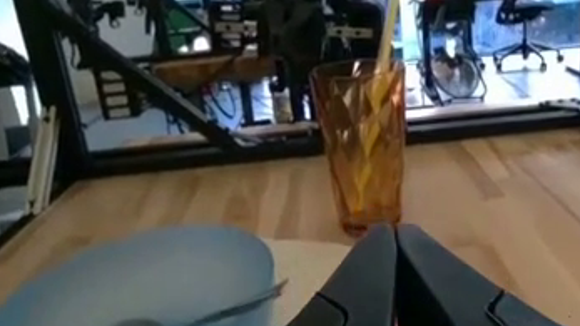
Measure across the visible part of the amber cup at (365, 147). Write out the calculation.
Physical span ≈ 7.2 cm
Edges: (325, 149), (403, 146)
Span in the image = sqrt((403 - 325)^2 + (149 - 146)^2) = 78 px
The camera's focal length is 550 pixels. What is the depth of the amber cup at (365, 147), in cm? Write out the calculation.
Depth = focal length * physical span / span in the image = 550 * 7.2 / 78 = 50.8 cm
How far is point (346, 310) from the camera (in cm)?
7.0
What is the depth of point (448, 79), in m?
4.194
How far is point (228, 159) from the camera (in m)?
0.763
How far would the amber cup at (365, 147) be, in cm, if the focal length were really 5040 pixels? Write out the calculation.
Depth = focal length * physical span / span in the image = 5040 * 7.2 / 78 = 465.2 cm
